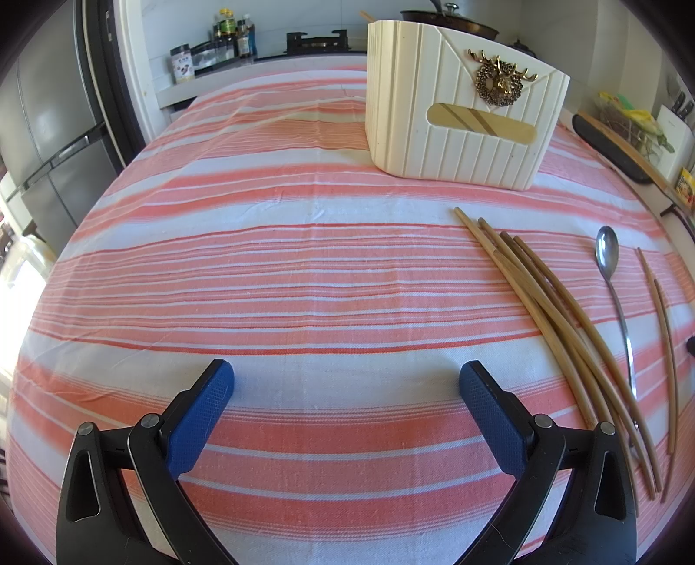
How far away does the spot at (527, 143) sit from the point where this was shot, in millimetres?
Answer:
154 mm
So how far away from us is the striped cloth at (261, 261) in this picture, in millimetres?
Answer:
143 mm
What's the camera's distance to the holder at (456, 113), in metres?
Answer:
0.146 m
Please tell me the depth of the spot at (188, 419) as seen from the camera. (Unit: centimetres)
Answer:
6.7 cm
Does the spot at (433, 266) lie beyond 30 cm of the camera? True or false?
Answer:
false
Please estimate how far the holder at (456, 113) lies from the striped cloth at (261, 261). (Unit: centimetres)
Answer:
16.3 cm
